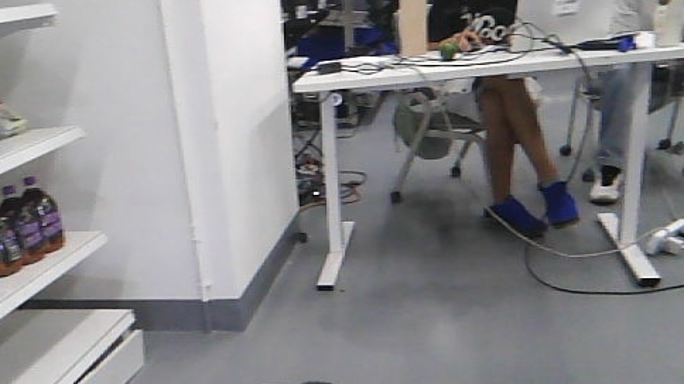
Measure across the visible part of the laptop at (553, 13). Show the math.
Real size ≈ 31.5 cm
Edges: (515, 18), (614, 6)
Size in the image = sqrt((614 - 515)^2 + (18 - 6)^2) = 100 px
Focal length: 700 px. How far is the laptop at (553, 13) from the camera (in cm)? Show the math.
Distance from the camera = focal length * real size / size in the image = 700 * 31.5 / 100 = 220.5 cm
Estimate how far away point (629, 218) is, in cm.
243.1
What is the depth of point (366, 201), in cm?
337.9
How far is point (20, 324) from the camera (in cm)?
205.1
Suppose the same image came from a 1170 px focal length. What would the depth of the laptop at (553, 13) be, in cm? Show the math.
Distance from the camera = focal length * real size / size in the image = 1170 * 31.5 / 100 = 368.6 cm
